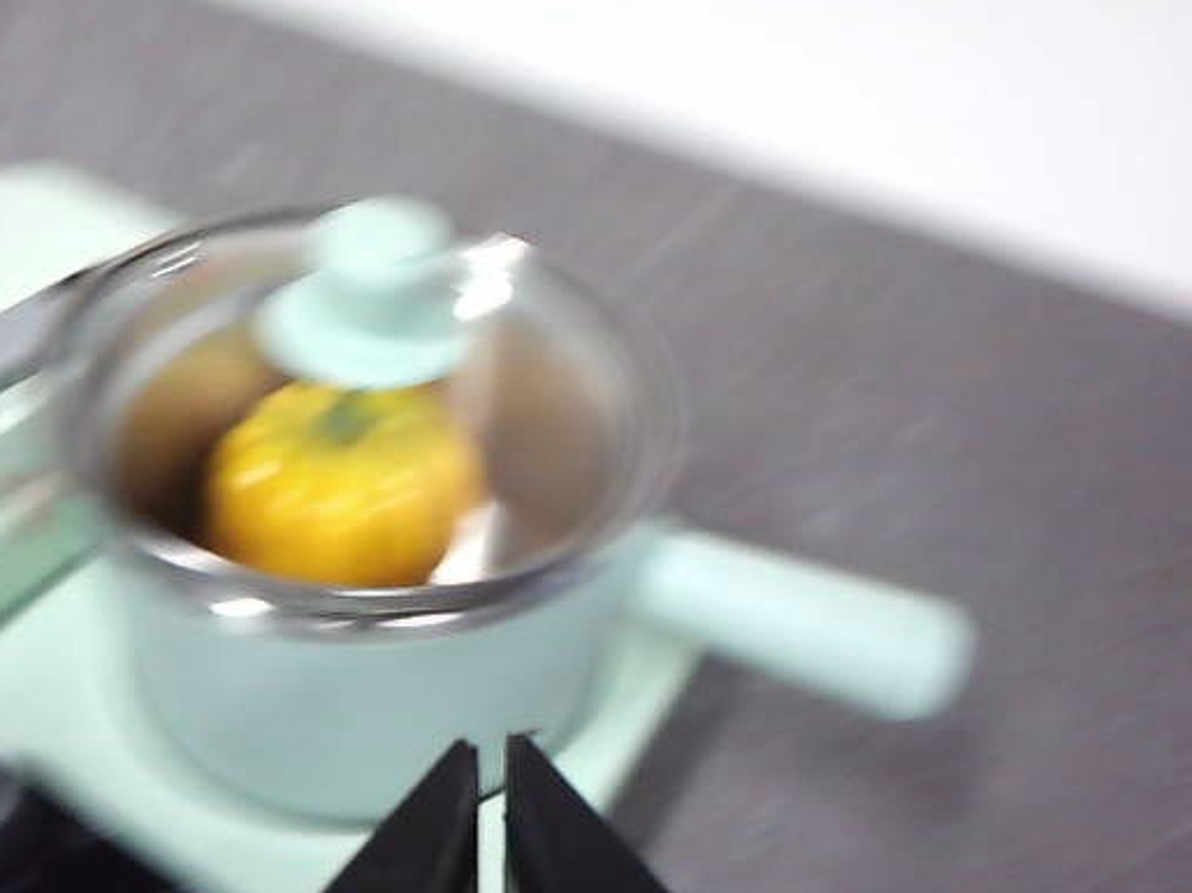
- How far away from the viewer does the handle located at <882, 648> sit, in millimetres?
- Approx. 256 millimetres.
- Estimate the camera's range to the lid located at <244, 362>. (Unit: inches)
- Approx. 12.8 inches.
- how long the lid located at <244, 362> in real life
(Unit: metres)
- Approx. 0.156 metres.
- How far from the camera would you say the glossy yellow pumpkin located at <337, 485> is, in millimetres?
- Approx. 302 millimetres.
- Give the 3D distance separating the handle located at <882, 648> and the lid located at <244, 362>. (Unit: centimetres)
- Approx. 20.3 centimetres.
